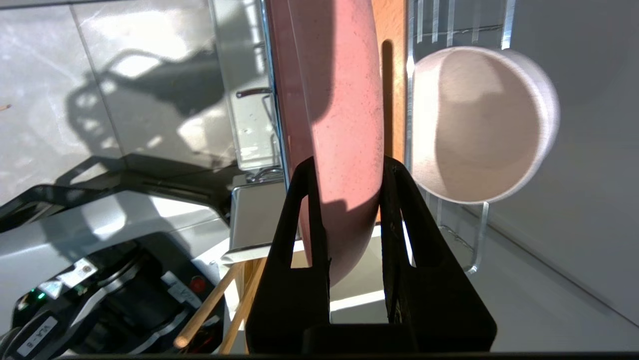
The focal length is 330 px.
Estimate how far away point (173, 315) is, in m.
0.67
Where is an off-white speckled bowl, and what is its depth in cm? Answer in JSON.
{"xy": [471, 166], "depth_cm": 24.8}
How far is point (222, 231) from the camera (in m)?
0.59
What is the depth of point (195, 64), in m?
0.69
